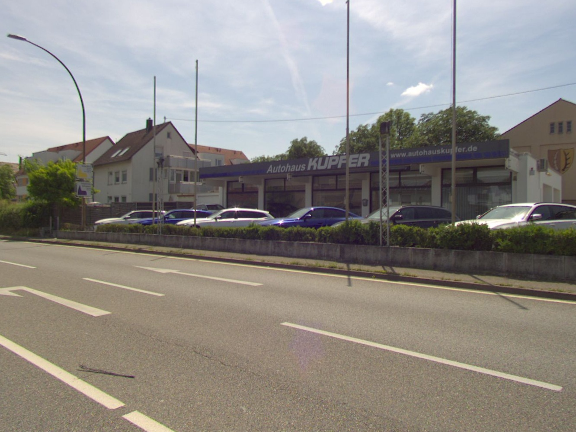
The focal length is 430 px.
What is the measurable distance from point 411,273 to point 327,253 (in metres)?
3.05

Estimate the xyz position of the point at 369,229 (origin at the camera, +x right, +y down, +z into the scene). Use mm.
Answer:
(2055, 329, 11112)

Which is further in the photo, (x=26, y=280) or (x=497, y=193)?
(x=497, y=193)

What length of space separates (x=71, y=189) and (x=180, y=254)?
14586 mm

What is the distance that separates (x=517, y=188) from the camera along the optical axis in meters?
20.1

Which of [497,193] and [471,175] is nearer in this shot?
[471,175]

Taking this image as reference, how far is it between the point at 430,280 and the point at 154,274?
6102 mm

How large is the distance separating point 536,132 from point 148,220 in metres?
44.7

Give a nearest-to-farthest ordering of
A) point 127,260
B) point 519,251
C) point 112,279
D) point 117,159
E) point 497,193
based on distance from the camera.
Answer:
1. point 519,251
2. point 112,279
3. point 127,260
4. point 497,193
5. point 117,159

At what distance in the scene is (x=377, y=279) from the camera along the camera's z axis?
30.1 feet

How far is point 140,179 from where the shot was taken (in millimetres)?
47055

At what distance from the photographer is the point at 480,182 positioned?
21426 millimetres

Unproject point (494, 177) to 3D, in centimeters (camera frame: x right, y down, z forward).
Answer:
(988, -181, 2111)

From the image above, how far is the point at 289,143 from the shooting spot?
5796 cm

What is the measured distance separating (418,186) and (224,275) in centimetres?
1972

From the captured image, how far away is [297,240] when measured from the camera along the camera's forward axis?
12.8 meters

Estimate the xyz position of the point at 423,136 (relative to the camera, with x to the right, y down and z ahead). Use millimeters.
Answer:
(14074, -8090, 45417)

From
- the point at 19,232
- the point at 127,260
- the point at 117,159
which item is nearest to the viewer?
the point at 127,260

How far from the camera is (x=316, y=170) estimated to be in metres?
24.0

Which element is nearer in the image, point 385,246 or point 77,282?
point 77,282

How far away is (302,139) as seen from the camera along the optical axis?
5780cm

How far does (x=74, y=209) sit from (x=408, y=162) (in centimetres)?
1967

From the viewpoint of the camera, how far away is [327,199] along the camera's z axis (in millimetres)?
40422
